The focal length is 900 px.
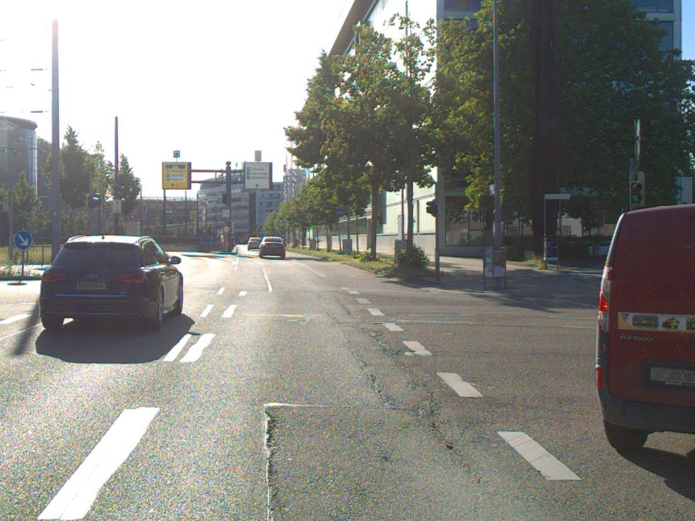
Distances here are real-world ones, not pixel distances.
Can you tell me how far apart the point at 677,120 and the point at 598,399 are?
152 ft

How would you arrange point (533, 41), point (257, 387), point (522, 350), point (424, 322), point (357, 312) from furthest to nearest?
1. point (533, 41)
2. point (357, 312)
3. point (424, 322)
4. point (522, 350)
5. point (257, 387)

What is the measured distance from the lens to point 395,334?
14166mm

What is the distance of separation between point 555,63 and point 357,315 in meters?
36.6

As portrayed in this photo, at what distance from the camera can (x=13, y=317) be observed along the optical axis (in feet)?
52.3

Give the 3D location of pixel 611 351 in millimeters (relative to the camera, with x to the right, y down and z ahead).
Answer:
(1783, 583, 6277)

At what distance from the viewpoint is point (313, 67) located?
47.5 m

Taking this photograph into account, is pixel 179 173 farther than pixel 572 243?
Yes

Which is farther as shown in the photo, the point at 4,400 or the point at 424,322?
the point at 424,322

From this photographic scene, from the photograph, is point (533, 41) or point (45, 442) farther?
point (533, 41)

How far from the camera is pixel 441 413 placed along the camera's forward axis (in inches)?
320

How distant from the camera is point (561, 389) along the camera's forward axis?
9.45m

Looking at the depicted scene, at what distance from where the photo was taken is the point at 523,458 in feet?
21.6

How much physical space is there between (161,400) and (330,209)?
60.9 metres

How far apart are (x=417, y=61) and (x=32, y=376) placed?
97.6ft

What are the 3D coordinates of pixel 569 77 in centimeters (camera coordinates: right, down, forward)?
(1145, -903, 4728)

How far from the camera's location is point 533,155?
148ft

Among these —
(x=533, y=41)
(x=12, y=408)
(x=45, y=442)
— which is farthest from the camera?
(x=533, y=41)

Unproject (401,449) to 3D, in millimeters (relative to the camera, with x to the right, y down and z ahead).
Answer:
(394, 1320, 6709)

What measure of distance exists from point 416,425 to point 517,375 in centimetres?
306

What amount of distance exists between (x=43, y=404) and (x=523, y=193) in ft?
149

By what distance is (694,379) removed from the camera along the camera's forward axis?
19.5ft

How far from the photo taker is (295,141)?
47.9 metres
